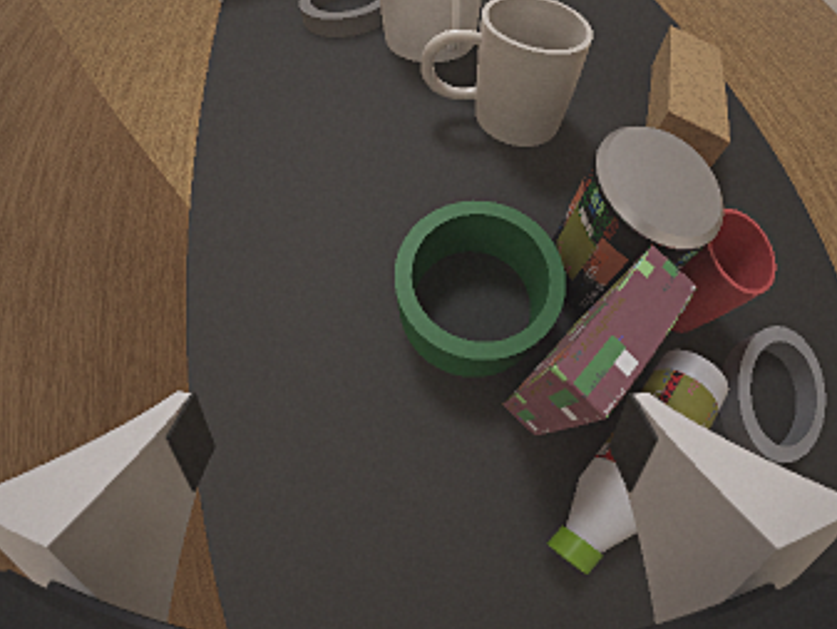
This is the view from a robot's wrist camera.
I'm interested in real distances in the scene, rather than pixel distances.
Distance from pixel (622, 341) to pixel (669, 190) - 3.3 inches
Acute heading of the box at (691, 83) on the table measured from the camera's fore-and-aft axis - 27 degrees
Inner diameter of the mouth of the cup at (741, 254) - 1.9 inches
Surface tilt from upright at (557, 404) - 0 degrees
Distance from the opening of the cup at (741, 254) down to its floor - 3.0 inches
